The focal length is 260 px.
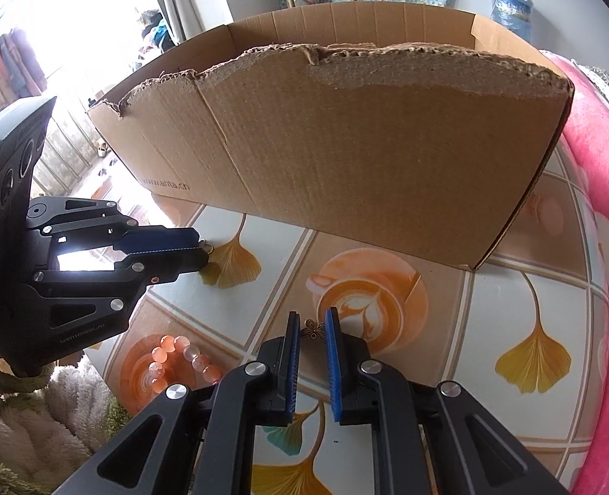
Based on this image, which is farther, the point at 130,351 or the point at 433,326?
the point at 130,351

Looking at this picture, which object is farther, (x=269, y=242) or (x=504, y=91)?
(x=269, y=242)

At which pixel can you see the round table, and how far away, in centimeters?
[524, 315], 9.9 centimeters

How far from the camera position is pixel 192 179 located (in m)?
0.167

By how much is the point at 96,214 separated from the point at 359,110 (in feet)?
0.562

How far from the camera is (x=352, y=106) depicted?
0.250 feet

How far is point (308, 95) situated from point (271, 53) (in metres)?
0.020

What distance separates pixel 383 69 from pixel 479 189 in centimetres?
5.5

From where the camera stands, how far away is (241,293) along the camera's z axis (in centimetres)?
14.7

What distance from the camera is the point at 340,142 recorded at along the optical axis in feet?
0.303

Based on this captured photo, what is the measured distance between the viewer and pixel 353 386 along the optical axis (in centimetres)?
7.3

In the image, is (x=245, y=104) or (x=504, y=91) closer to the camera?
(x=504, y=91)

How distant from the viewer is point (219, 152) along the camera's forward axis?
0.128m

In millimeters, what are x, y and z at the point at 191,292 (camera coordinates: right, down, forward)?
(-73, 28, 155)

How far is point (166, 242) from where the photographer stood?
0.150m

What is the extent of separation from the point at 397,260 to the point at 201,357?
0.120 meters

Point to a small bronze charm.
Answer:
[313, 330]

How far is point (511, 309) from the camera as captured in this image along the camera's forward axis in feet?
0.340

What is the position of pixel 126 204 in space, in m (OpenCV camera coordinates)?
(-0.195, -0.048, 0.233)
